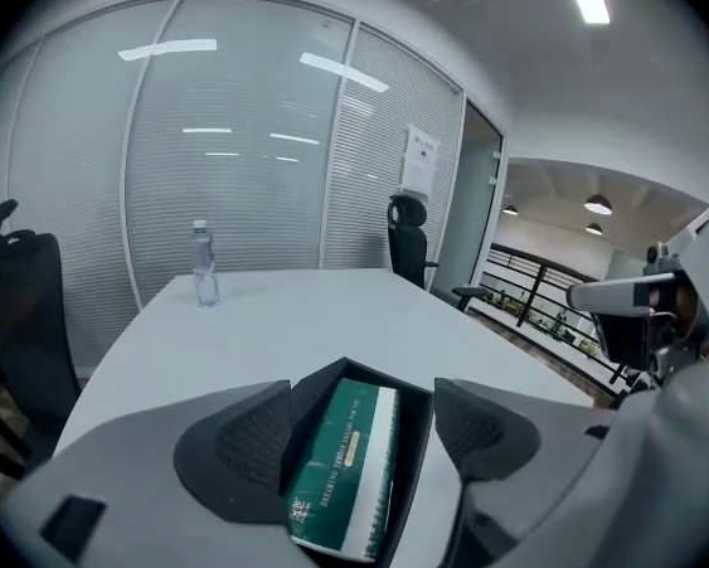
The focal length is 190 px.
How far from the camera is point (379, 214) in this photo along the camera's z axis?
125.4 centimetres

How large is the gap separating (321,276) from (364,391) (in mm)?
631

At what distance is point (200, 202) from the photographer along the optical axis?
76.2 cm

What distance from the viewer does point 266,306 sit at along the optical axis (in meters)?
0.510

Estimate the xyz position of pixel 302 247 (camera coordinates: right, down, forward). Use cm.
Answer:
(-30.4, -21.6, 109.5)

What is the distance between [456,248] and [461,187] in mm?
707

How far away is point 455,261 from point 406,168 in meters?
1.383

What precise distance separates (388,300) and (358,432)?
0.518m

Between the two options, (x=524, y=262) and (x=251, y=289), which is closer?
(x=251, y=289)

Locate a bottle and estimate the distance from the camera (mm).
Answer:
[205,267], 430 mm

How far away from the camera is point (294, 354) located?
0.356 metres

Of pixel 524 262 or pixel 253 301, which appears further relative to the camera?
pixel 524 262

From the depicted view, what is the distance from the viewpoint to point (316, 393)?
0.603ft

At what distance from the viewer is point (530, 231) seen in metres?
3.075

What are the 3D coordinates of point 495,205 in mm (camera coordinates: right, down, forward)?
(1732, -992, 1918)

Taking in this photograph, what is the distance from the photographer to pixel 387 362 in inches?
14.35

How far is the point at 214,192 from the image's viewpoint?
77.7cm

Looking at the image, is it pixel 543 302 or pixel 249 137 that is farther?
pixel 543 302
